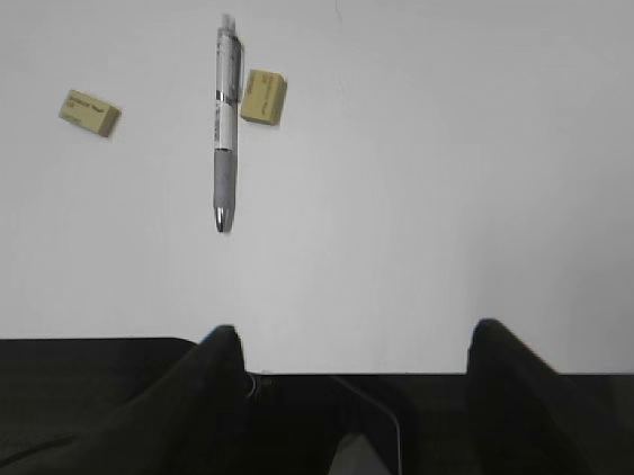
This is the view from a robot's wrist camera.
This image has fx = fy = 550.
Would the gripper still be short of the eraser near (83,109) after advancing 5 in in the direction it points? yep
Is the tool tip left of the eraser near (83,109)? nope
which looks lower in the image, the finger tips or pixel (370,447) pixel (370,447)
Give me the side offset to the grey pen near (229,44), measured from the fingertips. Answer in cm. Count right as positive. -7.7
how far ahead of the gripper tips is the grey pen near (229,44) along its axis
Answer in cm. 28.5
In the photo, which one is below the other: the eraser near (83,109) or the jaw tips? the jaw tips
